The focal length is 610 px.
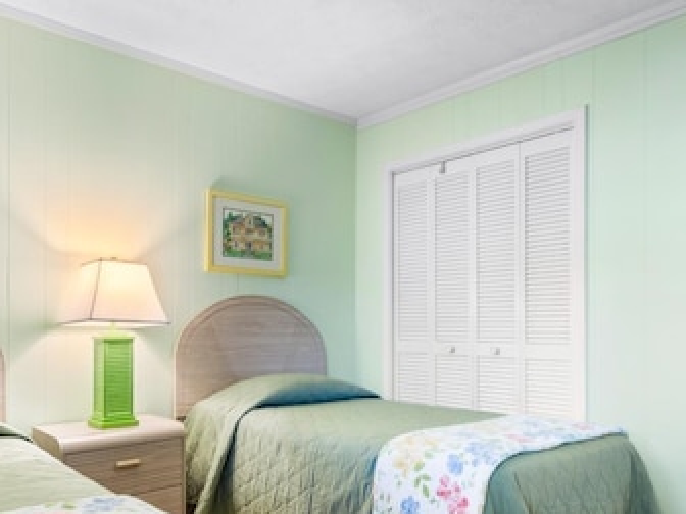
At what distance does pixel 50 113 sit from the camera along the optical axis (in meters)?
2.79

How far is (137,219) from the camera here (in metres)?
3.06

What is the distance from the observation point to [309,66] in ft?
11.1

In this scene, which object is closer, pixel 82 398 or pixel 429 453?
pixel 429 453

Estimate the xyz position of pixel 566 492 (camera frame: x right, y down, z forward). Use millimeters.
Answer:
(719, 766, 1941)

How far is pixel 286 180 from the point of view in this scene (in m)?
3.78

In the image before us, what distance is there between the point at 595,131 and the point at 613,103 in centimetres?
14

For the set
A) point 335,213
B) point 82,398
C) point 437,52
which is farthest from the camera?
point 335,213

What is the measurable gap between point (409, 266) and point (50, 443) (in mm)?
2346

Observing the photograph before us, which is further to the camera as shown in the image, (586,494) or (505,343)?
(505,343)

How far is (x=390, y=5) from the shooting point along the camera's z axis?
280 cm

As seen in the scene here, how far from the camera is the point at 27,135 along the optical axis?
2.72 meters

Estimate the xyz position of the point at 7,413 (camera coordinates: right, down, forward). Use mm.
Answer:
(-1463, 679, 2513)

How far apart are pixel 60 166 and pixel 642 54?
2710mm

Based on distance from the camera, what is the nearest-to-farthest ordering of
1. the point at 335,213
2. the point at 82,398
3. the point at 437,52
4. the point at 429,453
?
1. the point at 429,453
2. the point at 82,398
3. the point at 437,52
4. the point at 335,213

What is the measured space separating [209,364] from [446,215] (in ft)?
5.39

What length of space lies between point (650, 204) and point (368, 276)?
5.77 ft

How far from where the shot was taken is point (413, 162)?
12.7 feet

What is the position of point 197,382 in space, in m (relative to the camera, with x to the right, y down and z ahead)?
(-0.78, 0.67, 3.15)

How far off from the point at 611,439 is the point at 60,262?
2.45 metres

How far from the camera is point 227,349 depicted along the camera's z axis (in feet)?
10.9

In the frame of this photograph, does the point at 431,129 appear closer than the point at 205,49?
No

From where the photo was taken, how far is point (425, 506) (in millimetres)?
1845
